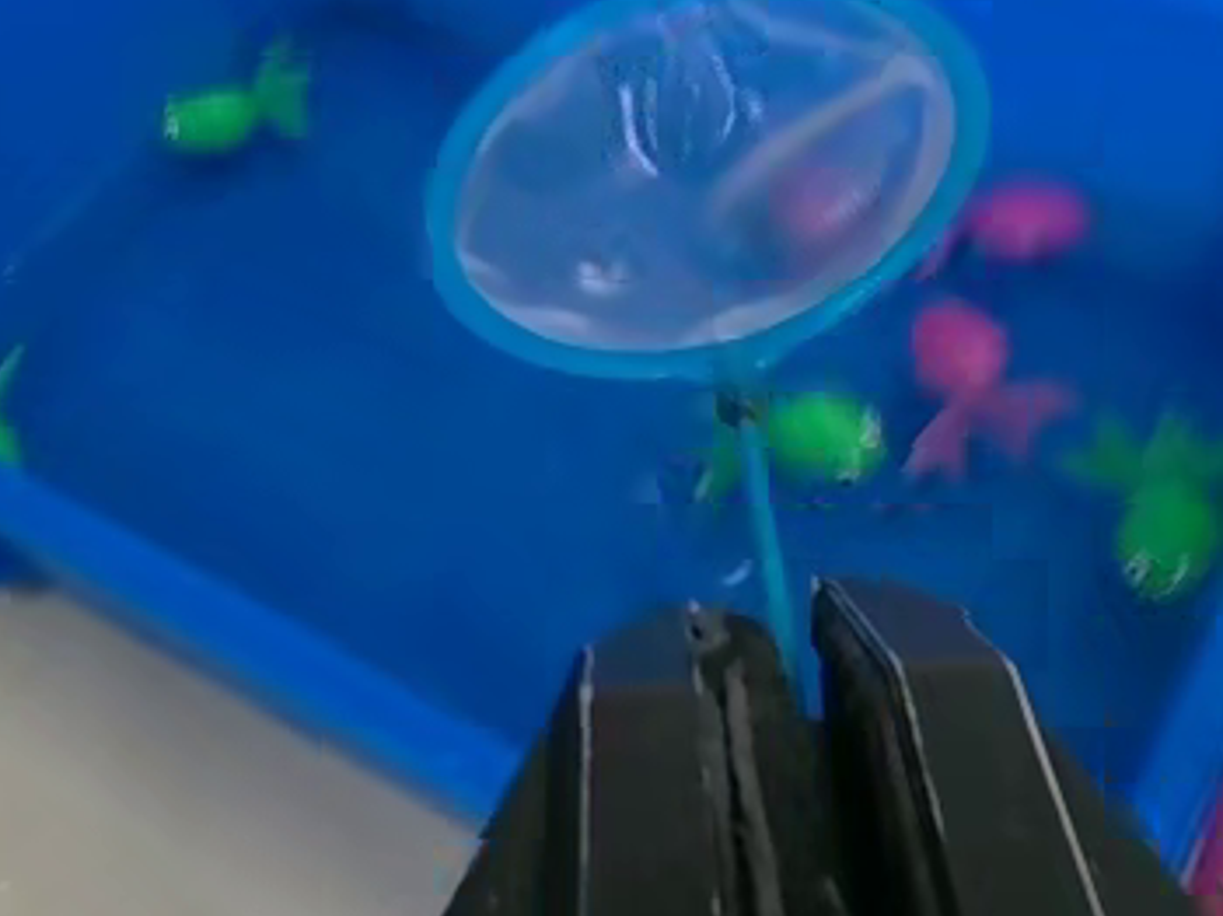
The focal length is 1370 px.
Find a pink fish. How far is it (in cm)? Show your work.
Position in the image: (962, 347)
Edge pixels: (924, 389), (1071, 396)
Size in the image = √((1071 - 924)² + (396 - 389)²) = 147 px
Actual size ≈ 2.9 cm
Depth = focal length · actual size / size in the image = 1370 · 2.9 / 147 = 27.0 cm
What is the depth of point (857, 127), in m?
0.190
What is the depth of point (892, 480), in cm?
26.7
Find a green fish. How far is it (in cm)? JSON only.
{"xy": [1172, 533], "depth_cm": 25.1}
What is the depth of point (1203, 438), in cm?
26.2
